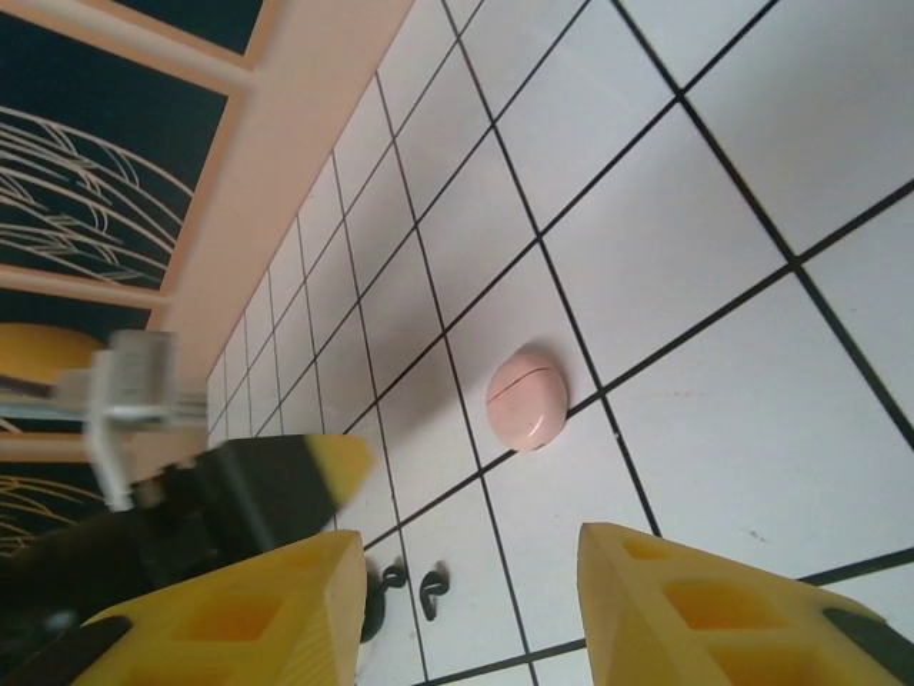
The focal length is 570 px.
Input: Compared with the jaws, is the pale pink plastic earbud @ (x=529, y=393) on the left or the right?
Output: right
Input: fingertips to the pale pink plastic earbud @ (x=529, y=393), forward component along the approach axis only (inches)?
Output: 6.9
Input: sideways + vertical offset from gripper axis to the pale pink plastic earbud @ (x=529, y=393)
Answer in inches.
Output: 1.3 right / 2.9 down
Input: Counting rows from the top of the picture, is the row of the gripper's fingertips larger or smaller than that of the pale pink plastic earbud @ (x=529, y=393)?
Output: larger
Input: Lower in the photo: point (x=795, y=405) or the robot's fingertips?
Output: the robot's fingertips
